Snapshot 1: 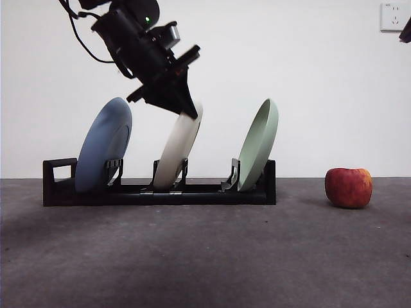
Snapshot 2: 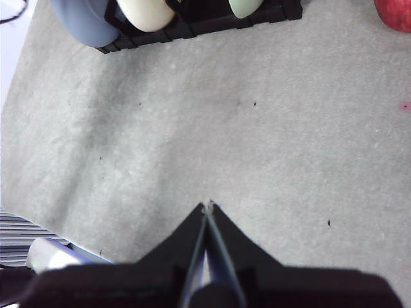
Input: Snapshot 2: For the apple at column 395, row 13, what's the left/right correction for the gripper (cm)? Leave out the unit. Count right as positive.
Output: 16.6
